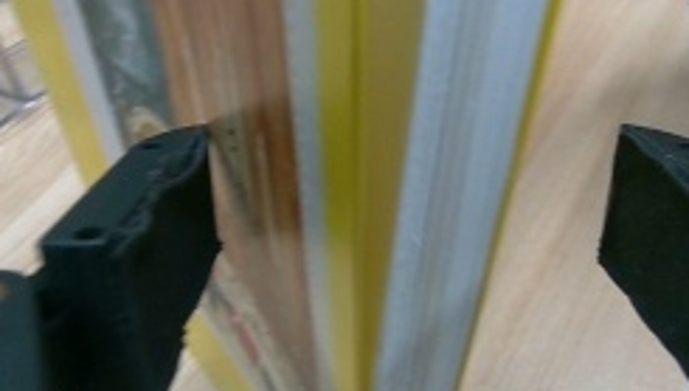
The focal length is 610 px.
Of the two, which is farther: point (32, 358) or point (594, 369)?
point (594, 369)

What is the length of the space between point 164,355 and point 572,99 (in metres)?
0.26

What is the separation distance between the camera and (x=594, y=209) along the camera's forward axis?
24.1 cm

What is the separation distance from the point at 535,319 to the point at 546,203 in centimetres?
5.7

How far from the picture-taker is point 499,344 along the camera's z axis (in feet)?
0.66

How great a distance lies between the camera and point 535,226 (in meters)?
0.23

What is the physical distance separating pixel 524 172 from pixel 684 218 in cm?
18.3

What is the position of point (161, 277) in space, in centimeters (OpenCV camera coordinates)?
(-2.3, 1.0, 7.9)

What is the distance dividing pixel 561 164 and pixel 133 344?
0.735 ft

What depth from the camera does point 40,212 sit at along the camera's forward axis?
0.808 ft

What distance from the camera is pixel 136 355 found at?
0.07 m

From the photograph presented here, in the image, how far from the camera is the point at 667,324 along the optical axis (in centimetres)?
8.3

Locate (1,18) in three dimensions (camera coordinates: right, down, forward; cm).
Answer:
(-19.6, -10.2, 35.4)

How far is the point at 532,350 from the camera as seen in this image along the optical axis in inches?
7.79

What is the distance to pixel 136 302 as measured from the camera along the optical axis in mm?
72

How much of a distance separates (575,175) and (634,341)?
0.262 feet

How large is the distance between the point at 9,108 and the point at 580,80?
0.914ft

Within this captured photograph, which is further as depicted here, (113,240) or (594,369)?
(594,369)

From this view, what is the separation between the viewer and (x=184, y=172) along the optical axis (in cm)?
8.7

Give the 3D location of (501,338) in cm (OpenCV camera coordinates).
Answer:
(5.2, 4.8, 20.2)
